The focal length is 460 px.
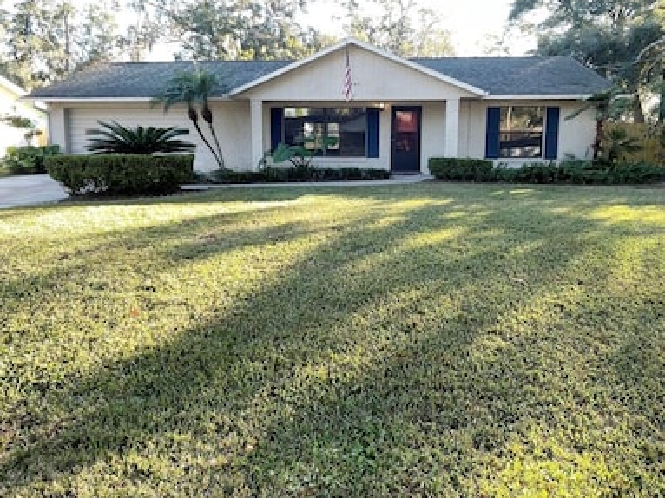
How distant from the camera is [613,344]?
9.76 ft

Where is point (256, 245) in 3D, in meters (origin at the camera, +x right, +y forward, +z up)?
(-0.83, 5.08, 0.07)

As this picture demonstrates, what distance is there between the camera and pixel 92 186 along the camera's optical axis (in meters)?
8.86

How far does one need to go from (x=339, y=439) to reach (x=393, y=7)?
113 ft

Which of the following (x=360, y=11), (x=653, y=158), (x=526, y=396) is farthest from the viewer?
(x=360, y=11)

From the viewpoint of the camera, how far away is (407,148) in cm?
1374

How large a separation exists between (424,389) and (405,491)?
2.27 ft

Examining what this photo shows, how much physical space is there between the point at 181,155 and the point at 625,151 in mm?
11473

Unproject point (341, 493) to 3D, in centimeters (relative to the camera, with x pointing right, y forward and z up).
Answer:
(4, 202, -99)

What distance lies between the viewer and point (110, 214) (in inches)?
263

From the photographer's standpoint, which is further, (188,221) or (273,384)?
(188,221)

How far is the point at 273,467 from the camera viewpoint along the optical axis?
2.16 m

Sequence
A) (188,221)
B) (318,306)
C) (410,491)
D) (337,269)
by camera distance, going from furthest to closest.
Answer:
(188,221) > (337,269) > (318,306) > (410,491)

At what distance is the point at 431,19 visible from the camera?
3186 cm

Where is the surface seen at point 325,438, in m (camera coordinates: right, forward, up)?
(-0.03, 2.32, -0.89)

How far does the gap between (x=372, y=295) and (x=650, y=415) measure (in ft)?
6.32

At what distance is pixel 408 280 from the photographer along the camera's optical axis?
4.02 m

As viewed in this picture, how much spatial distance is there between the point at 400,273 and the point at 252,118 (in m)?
10.1

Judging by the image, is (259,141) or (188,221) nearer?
(188,221)

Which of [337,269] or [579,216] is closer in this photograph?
[337,269]

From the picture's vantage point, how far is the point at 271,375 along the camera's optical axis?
2773 millimetres

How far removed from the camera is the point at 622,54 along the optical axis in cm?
1770

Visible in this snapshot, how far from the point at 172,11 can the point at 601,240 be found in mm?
32816
